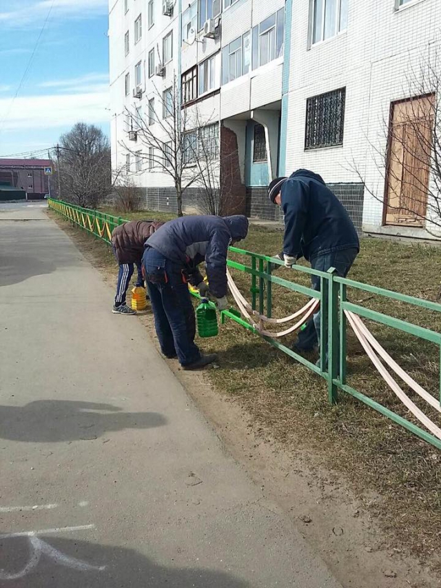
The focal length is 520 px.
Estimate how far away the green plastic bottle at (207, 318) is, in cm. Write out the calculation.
Endpoints: (204, 298), (208, 337)
True span: about 39.0 cm
Span in the image = sqrt((208 - 204)^2 + (337 - 298)^2) = 39 px
Depth = focal length * true span / span in the image = 520 * 39.0 / 39 = 520.0 cm
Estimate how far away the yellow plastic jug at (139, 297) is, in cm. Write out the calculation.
Endpoints: (138, 286), (138, 311)
True span: about 33.8 cm
Span in the image = 311 - 286 = 25 px
Depth = focal length * true span / span in the image = 520 * 33.8 / 25 = 703.0 cm
